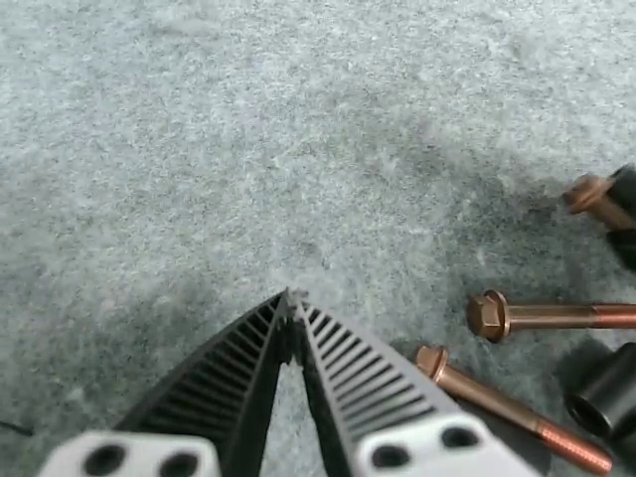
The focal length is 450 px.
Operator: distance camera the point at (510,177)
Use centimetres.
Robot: About 21.1cm
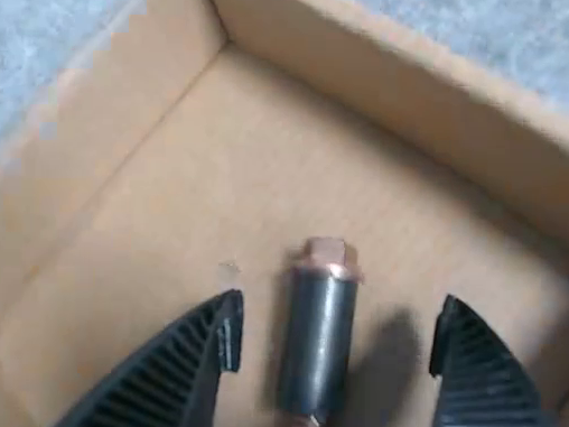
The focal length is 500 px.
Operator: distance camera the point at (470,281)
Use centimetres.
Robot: About 13.8cm
